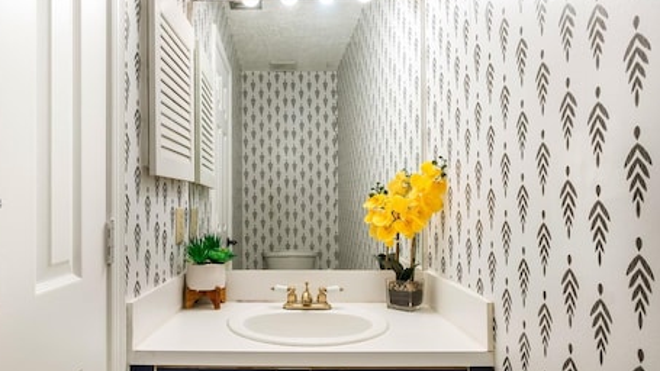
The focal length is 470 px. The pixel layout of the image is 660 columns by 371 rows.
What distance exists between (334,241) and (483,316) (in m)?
0.72

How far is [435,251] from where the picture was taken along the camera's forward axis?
5.66ft

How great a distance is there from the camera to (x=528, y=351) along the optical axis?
103 centimetres

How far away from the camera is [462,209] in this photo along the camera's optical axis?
58.1 inches

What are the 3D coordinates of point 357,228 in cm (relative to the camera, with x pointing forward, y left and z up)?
(183, -10, -17)

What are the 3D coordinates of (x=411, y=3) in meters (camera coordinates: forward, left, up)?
(1.90, -0.31, 0.71)

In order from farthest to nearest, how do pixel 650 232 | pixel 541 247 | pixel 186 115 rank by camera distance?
pixel 186 115
pixel 541 247
pixel 650 232

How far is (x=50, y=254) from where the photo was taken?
785 millimetres

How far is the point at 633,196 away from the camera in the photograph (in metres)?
0.72

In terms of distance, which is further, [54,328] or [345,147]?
[345,147]

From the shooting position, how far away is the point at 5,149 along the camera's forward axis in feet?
2.15

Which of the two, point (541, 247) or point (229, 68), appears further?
point (229, 68)

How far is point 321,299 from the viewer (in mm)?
1681

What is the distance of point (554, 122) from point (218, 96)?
50.5 inches

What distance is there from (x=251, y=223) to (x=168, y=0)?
0.86 m

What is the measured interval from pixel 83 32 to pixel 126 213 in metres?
0.44

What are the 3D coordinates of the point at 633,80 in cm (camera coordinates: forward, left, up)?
(72, -43, 15)

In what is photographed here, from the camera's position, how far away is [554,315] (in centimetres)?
93

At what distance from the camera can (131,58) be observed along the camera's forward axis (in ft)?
3.92

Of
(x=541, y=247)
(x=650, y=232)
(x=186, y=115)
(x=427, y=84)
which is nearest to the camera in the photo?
(x=650, y=232)

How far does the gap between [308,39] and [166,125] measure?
0.79 metres

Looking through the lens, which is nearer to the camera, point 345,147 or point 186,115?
point 186,115

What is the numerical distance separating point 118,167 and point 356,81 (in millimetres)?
1083
